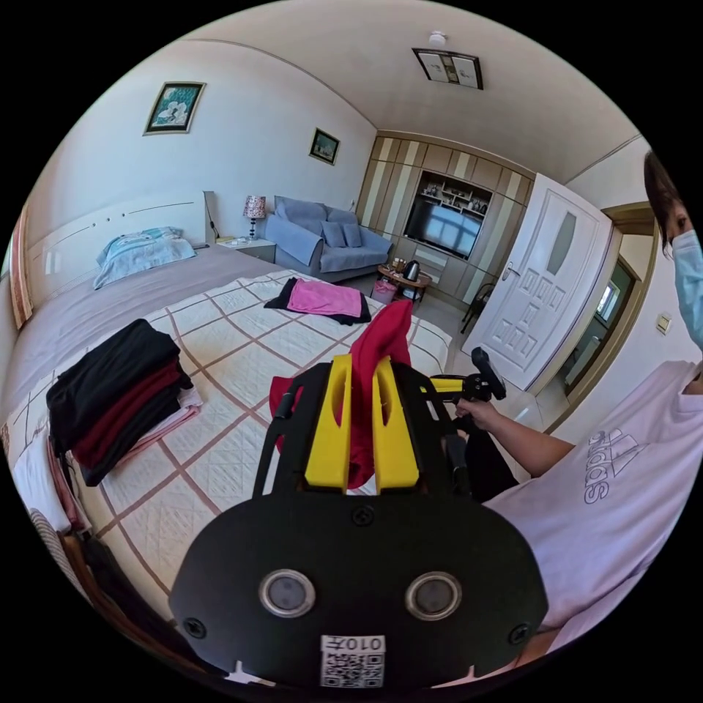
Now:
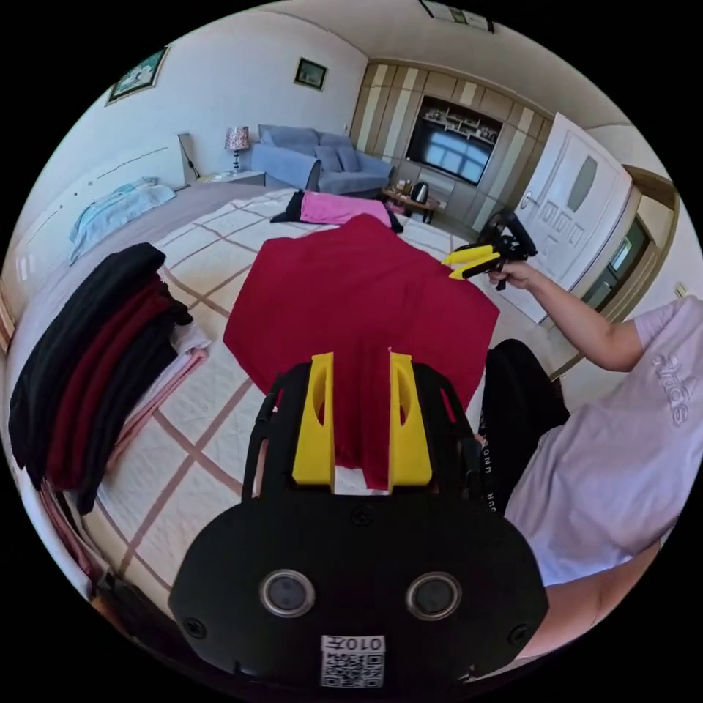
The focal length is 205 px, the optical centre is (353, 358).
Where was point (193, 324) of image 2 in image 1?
[193, 389]
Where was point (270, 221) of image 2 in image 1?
[264, 306]
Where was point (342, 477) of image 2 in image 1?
hidden
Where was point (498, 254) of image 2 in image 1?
moved
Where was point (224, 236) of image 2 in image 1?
[226, 315]
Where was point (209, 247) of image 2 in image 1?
[213, 324]
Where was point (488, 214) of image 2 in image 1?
[477, 286]
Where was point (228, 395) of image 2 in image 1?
[208, 440]
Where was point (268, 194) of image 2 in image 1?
[269, 274]
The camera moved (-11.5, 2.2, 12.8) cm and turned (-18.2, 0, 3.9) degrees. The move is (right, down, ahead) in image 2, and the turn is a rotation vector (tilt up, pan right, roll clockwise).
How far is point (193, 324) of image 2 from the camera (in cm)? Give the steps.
In image 1: (193, 389)
Lens distortion: too large to triangulate
Depth ≈ 23.7 cm
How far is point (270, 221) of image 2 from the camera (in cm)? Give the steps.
In image 1: (264, 306)
Lens distortion: too large to triangulate
Depth ≈ 52.9 cm
